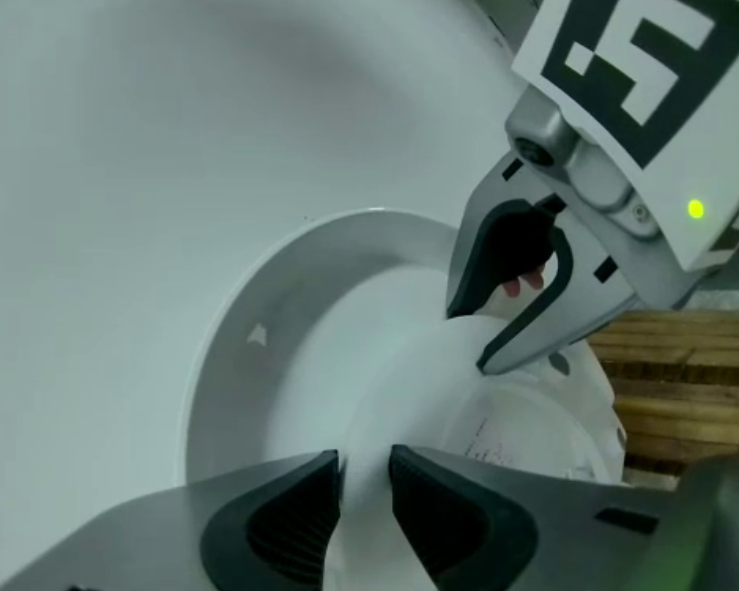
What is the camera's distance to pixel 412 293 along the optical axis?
18.6 cm

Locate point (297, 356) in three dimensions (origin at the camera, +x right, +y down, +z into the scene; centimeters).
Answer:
(-4.3, 3.6, 13.4)

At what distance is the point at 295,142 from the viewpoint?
0.594 feet

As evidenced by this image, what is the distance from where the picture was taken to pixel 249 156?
6.20 inches

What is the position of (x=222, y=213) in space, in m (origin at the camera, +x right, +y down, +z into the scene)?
(-0.097, -0.058, 0.144)

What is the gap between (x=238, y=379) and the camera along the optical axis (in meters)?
0.106

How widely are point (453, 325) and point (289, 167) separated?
17.0 centimetres

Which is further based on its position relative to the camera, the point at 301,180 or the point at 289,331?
the point at 301,180

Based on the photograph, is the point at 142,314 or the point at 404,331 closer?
the point at 142,314

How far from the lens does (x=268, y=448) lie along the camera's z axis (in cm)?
10.5

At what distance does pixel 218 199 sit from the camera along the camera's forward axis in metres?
0.142

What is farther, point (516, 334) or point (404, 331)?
point (404, 331)

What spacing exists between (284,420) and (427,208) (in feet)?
0.803

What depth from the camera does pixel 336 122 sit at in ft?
0.686

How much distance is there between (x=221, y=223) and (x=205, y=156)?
0.174ft

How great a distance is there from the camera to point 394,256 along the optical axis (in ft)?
0.592

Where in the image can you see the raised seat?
(396, 380)

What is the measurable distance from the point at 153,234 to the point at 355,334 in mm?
146
